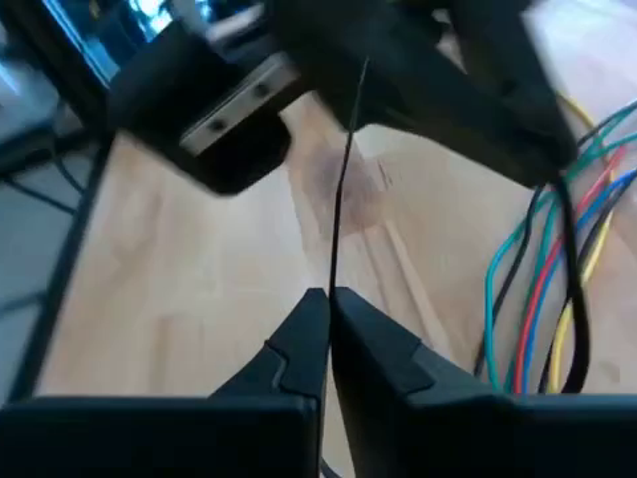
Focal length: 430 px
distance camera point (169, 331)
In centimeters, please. 20.7
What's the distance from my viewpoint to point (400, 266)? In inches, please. 7.5
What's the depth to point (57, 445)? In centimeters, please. 3.3
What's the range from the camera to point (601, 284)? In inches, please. 6.1
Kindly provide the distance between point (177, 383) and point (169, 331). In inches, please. 1.2
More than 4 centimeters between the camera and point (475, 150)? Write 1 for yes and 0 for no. 1
